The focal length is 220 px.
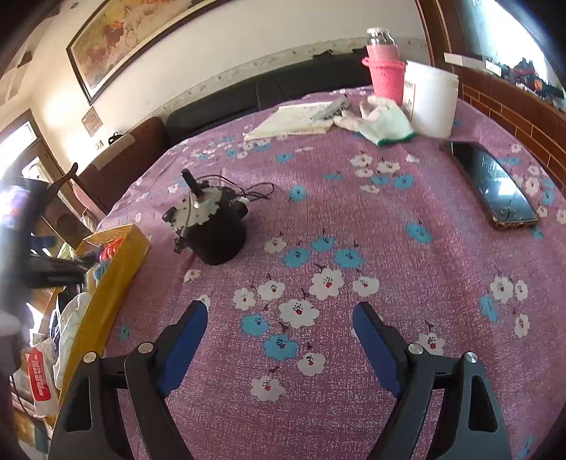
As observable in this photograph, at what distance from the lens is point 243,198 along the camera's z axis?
22.9 cm

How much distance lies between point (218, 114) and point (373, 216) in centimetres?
152.0

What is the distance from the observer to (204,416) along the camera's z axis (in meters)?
0.11

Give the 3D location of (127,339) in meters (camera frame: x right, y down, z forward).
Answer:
(-0.160, 0.100, 0.172)

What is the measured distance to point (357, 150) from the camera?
10.09 inches

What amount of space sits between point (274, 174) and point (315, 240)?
136 mm

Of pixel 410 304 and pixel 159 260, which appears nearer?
pixel 410 304

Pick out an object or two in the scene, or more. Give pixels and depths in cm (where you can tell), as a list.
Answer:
- book [297, 120]: 40.6 cm
- phone [495, 187]
- tray [113, 272]: 20.3 cm
- pink bottle [383, 70]: 28.8 cm
- motor lid [212, 230]: 17.6 cm

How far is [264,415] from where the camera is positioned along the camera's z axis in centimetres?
10.3

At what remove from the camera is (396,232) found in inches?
6.31

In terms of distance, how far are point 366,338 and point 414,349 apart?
2.7cm

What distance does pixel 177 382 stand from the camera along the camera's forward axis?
65 mm

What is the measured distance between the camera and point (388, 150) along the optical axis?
0.762 ft

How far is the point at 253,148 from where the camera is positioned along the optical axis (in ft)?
1.21

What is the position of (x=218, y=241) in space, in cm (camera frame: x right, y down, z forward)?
(-5.3, -0.2, 18.6)

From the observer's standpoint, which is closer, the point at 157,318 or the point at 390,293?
the point at 390,293

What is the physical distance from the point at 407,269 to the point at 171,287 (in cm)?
21.4

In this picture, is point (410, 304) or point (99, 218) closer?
point (410, 304)
